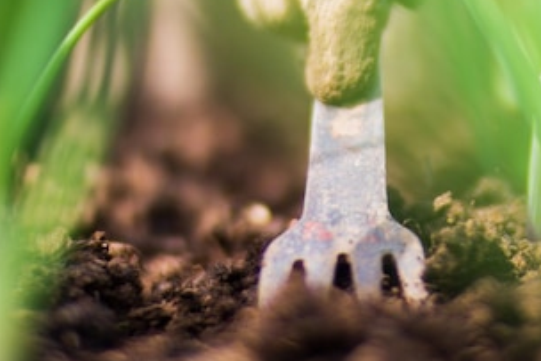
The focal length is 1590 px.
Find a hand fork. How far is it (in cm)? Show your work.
Pixel: (346, 212)
Opposite edges: (353, 290), (376, 82)
Size in the image = √((376 − 353)² + (290 − 82)²) = 209 px
Real size ≈ 8.3 cm
Distance from the camera = focal length × real size / size in the image = 1590 × 8.3 / 209 = 63.1 cm
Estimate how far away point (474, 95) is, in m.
0.799
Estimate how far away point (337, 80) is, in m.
0.618
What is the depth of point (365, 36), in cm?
61.7
